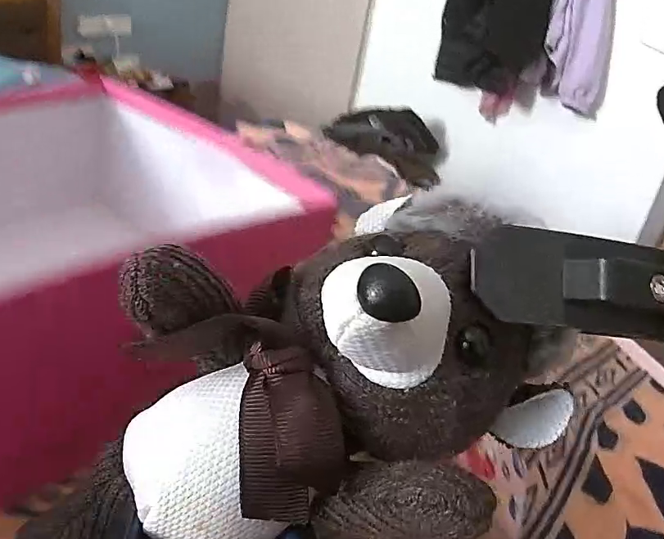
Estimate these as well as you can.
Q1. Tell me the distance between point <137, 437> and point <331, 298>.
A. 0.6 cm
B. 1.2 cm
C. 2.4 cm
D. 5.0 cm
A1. D.

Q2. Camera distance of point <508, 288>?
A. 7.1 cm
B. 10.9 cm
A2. B.

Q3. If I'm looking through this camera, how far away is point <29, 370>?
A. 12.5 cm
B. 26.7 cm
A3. A.

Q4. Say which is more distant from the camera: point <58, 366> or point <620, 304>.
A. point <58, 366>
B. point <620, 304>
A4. A.

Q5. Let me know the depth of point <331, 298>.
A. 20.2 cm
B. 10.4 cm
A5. B.

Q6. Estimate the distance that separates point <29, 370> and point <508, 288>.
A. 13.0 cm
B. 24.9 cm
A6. A.

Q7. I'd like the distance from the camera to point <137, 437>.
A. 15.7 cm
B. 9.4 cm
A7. B.

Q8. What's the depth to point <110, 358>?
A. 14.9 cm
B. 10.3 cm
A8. A.

